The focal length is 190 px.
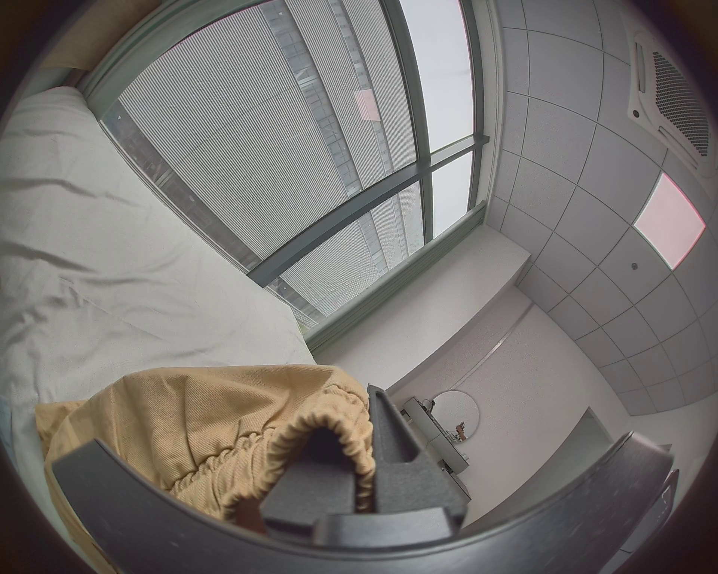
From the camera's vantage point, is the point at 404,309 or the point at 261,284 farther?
the point at 404,309

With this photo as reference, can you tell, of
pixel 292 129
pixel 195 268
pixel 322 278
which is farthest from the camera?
pixel 322 278

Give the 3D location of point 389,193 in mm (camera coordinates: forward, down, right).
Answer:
(1371, -718, 233)

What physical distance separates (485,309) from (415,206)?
148.8 centimetres

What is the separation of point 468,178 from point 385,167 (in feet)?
3.879

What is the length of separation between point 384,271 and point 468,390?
1881 mm

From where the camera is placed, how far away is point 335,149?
108.1 centimetres

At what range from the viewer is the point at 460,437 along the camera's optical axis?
1.829m

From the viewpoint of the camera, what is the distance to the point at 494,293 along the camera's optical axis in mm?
1903

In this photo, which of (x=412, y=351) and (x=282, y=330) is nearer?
(x=282, y=330)

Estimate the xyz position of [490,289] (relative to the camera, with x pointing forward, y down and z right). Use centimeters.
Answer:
(193.4, 1.7, 149.0)

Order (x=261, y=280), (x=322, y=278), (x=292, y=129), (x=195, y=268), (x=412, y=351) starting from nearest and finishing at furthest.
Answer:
(x=195, y=268), (x=292, y=129), (x=261, y=280), (x=322, y=278), (x=412, y=351)

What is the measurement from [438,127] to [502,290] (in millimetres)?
1949

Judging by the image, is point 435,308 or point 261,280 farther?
point 435,308

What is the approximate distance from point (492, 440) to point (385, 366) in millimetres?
1826

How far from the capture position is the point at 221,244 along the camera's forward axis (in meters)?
1.069

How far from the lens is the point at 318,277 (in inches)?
62.99

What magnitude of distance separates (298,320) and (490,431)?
2695 millimetres

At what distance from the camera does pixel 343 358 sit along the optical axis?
201.9cm

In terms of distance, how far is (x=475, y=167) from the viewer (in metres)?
1.757

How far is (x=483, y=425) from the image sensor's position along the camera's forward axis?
6.069 feet

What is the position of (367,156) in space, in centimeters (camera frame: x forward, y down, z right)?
(122.6, -94.2, 5.6)

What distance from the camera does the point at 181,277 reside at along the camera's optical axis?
1.771 feet
